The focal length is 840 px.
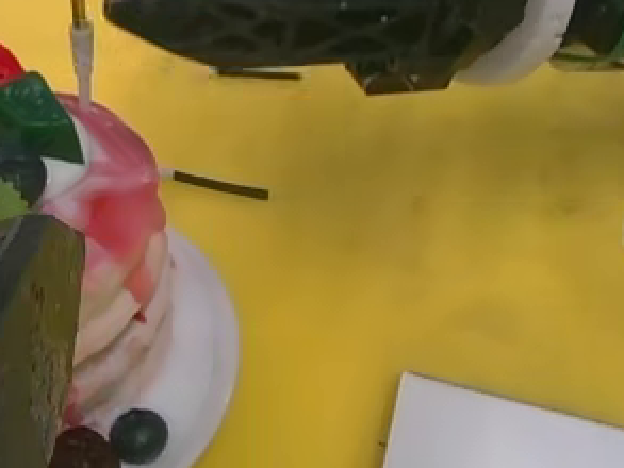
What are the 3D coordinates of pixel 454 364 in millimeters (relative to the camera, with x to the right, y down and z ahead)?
(42, 38, 252)

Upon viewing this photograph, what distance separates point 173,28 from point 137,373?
8.6 centimetres

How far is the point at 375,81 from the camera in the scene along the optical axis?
22.4 cm

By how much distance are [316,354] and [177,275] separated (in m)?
0.047

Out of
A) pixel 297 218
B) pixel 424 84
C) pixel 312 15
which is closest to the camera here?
pixel 312 15

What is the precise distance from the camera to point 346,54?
208mm

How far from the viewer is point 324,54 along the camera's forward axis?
205 mm

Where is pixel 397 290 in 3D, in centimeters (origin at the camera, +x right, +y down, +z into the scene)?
(2.7, 1.7, 27.1)

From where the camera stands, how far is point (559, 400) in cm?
24.7

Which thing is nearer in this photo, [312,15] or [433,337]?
[312,15]

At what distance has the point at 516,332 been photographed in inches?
10.35

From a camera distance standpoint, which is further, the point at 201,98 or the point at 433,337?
the point at 201,98

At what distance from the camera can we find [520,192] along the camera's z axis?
1.021 feet

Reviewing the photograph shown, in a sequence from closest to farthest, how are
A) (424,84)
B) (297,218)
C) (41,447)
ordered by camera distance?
1. (41,447)
2. (424,84)
3. (297,218)

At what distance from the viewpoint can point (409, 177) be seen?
311 mm

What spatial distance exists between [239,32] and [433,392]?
11.1cm

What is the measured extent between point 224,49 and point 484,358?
122 millimetres

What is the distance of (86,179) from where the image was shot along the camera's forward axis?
18.9 centimetres

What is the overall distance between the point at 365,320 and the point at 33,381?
187 millimetres

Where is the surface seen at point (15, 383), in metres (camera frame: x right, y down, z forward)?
(-0.026, 0.013, 0.074)

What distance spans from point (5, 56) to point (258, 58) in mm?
63

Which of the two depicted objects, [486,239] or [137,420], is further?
[486,239]

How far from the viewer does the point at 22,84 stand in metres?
0.188
